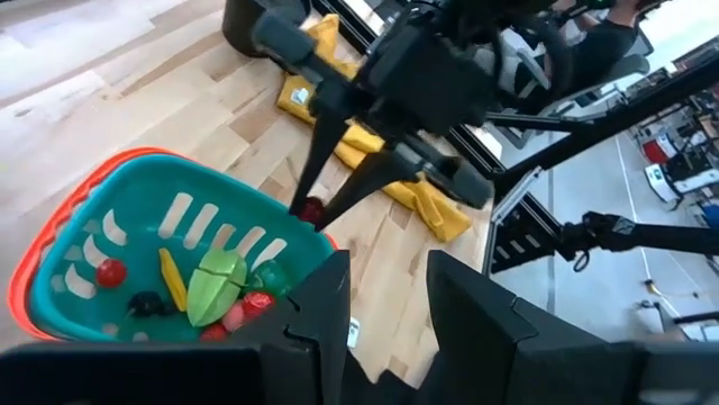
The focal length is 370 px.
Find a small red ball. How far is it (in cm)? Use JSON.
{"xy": [110, 273], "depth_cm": 31.8}
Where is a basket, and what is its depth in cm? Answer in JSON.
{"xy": [153, 203], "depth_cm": 35.0}
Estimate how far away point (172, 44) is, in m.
0.48
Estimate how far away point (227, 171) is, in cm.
45.5
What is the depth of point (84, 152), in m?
0.36
